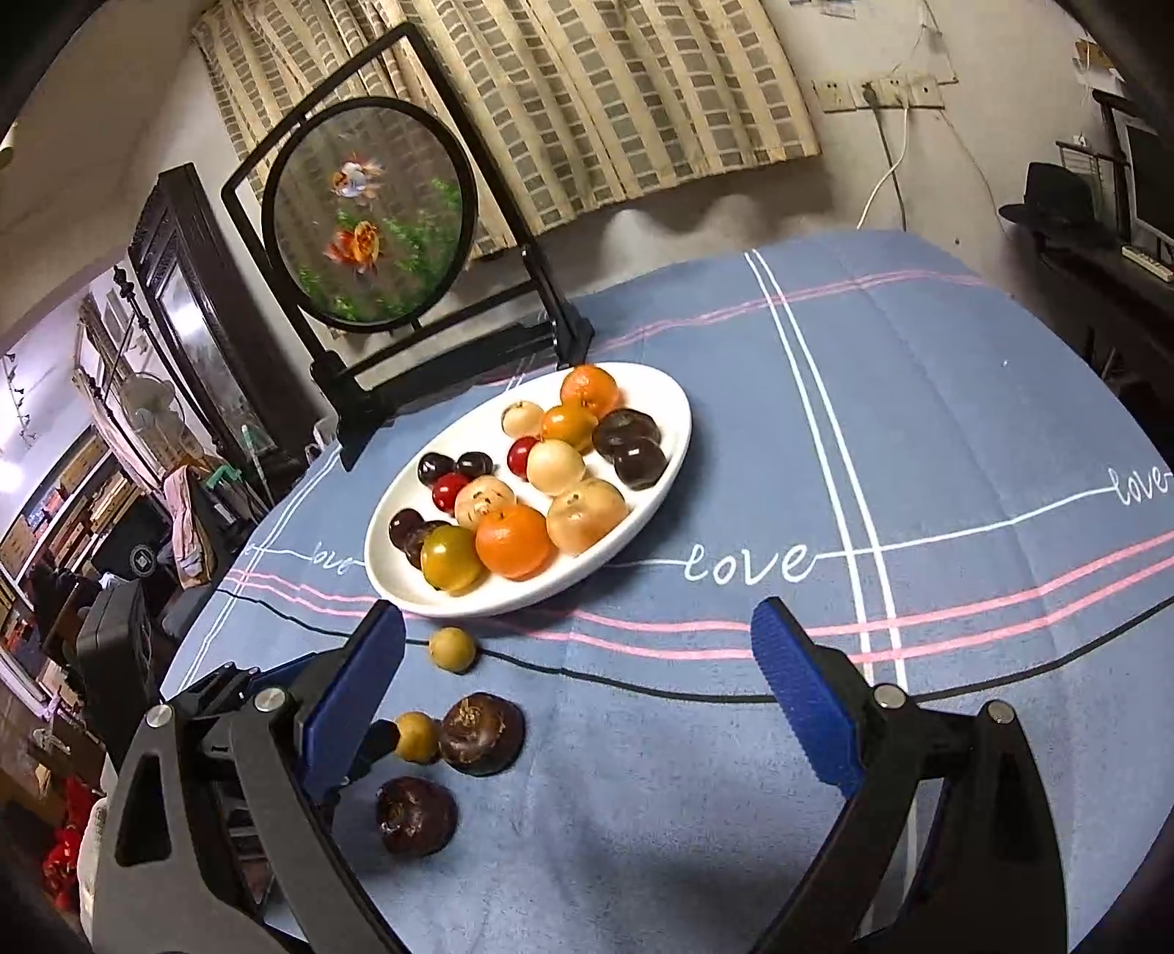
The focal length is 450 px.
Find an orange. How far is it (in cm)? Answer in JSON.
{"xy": [515, 548], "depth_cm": 24.3}
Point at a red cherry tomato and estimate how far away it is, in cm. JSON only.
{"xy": [519, 452], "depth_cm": 32.4}
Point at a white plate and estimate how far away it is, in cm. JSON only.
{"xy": [646, 389], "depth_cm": 33.2}
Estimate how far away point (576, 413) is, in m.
0.321
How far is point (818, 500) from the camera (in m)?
0.209
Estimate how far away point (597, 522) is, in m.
0.229
